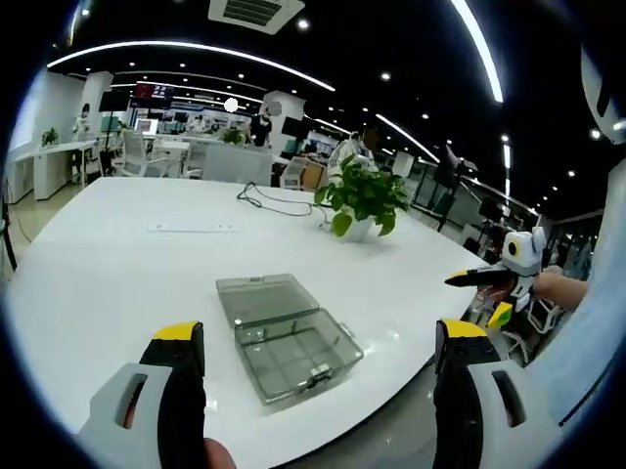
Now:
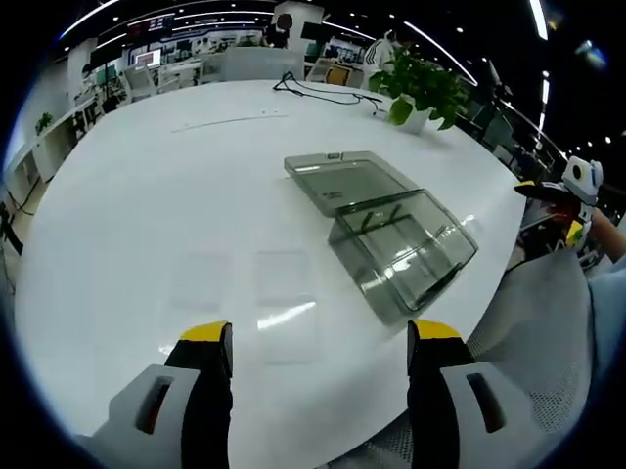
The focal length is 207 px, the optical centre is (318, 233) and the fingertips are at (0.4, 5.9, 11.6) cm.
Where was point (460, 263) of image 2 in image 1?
[332, 368]
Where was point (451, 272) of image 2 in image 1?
[321, 374]
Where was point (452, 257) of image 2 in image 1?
[345, 360]
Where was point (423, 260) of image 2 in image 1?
[313, 364]
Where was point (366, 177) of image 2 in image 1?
[280, 296]
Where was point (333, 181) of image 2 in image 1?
[248, 300]
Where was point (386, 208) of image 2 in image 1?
[283, 324]
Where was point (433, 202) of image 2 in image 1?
[329, 318]
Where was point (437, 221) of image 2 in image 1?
[333, 333]
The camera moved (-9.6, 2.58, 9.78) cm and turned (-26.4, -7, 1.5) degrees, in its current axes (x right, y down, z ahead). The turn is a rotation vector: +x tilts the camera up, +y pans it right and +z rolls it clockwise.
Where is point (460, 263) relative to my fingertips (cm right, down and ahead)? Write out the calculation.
Match in image 1: (332, 368)
Lens distortion: too large to triangulate
Depth ≈ 17.8 cm
Right of the camera ≈ 14.9 cm
Down from the camera ≈ 3.1 cm
From the fingertips = (right, down, depth) - fingertips = (14.9, 3.1, 17.8) - (0.4, 5.9, 11.6) = (14.5, -2.8, 6.2) cm
Between the fingers? no
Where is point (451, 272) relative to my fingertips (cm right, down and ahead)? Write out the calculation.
Match in image 1: (321, 374)
Lens distortion: too large to triangulate
Depth ≈ 17.2 cm
Right of the camera ≈ 13.2 cm
Down from the camera ≈ 3.8 cm
From the fingertips = (right, down, depth) - fingertips = (13.2, 3.8, 17.2) - (0.4, 5.9, 11.6) = (12.8, -2.1, 5.6) cm
Between the fingers? no
